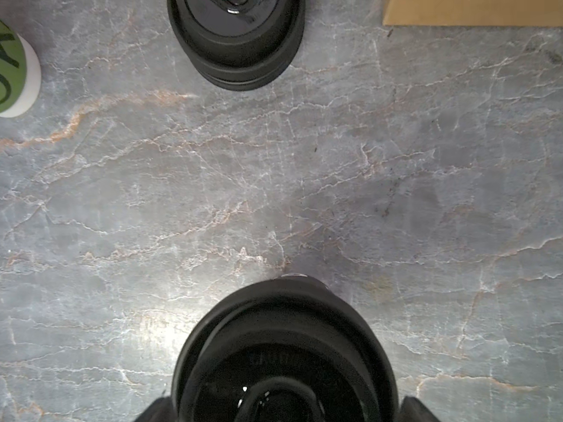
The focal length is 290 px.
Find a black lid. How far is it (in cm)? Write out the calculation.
Pixel: (239, 36)
Opposite edges: (180, 43), (299, 43)
Size in pixels = 299 − 180 = 119 px
Physical size ≈ 7.8 cm
Distance from the camera = focal length × physical size / size in pixels = 290 × 7.8 / 119 = 19.0 cm
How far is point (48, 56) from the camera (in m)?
0.224
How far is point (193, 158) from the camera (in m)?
0.220
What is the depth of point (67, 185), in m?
0.231
